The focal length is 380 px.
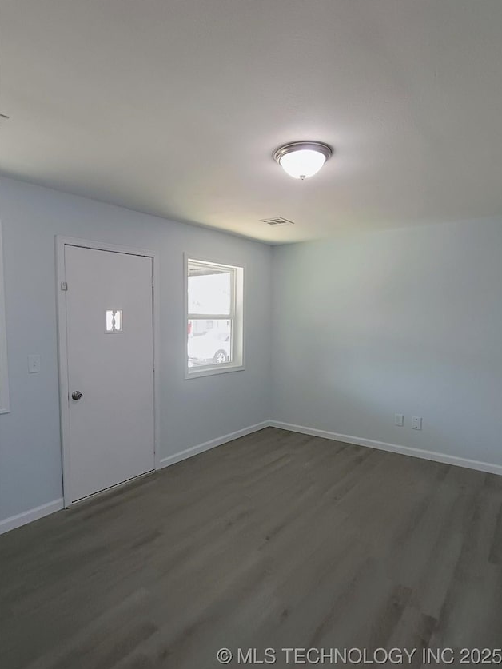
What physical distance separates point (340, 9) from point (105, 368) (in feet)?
9.67

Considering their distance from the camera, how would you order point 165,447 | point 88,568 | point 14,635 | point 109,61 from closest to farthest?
point 109,61 → point 14,635 → point 88,568 → point 165,447

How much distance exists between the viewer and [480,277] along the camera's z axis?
3763mm

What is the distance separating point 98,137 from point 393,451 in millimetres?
4111

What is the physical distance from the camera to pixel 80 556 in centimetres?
245

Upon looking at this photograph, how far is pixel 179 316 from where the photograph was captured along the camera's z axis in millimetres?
3989

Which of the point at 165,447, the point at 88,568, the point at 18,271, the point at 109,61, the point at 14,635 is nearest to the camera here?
the point at 109,61

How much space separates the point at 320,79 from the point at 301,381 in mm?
3924

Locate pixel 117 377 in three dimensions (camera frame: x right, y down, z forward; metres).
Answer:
(-1.20, 0.39, 3.43)

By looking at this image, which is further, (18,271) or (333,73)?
(18,271)

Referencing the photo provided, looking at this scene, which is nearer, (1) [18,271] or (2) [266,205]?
(1) [18,271]

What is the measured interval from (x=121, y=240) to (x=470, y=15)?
2893 mm

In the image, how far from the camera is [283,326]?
520cm

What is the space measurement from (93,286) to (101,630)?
7.79 feet

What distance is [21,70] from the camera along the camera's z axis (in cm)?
148

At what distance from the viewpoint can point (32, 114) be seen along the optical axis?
5.94ft

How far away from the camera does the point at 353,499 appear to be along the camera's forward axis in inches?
127

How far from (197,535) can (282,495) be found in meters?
0.90

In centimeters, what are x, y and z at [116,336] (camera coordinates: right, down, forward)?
(-120, 2, 340)

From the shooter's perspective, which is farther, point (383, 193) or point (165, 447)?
point (165, 447)

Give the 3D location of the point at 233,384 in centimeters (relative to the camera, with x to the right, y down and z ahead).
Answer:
(-21, 62, 474)

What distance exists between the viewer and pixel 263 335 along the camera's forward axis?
5184 millimetres

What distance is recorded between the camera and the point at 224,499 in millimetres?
3222
